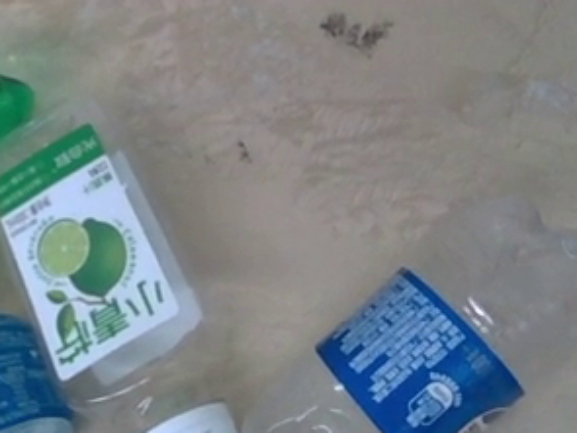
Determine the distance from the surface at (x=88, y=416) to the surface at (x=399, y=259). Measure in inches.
5.2

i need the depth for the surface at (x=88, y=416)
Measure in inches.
11.2

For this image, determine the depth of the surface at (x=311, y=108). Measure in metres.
0.340

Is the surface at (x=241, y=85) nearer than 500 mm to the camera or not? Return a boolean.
true

